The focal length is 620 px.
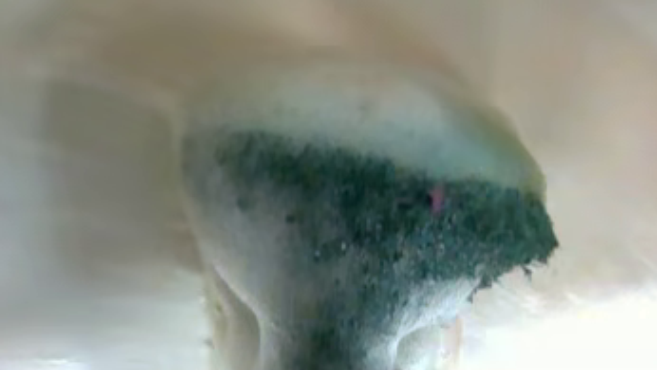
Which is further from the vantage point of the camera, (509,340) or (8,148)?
(509,340)

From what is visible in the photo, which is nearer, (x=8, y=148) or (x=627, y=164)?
(x=8, y=148)

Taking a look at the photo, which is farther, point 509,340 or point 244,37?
point 509,340

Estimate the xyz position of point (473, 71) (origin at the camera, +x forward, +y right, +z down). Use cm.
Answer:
(9.4, 2.2, -1.8)

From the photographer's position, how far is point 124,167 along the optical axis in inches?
3.26

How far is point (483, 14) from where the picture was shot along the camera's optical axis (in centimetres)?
9.2

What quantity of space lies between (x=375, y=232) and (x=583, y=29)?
53 millimetres

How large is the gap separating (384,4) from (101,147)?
4.3 cm

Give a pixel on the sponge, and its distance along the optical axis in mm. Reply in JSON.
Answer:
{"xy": [373, 213], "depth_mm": 77}

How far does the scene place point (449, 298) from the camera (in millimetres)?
81

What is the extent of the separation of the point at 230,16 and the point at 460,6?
1.35 inches

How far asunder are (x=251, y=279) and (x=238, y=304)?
12 mm

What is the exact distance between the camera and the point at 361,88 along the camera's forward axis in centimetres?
8.3

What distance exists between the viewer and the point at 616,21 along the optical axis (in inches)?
3.99

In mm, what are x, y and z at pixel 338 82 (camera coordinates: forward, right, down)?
(82, 1, -14)

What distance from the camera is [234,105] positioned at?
0.081 metres

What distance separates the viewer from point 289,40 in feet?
0.275

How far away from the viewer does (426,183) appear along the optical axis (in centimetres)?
7.9
